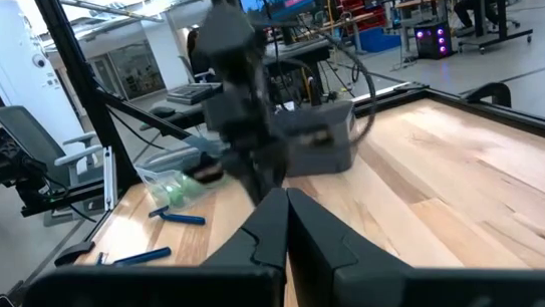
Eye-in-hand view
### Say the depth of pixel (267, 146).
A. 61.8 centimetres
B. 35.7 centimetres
B

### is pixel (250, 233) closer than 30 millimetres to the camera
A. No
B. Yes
A

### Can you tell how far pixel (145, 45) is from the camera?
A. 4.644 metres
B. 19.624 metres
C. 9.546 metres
A

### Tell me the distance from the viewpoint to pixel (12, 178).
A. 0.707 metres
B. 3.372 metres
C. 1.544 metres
A

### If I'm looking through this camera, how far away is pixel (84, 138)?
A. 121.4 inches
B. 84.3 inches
B

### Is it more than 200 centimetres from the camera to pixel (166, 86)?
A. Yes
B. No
A

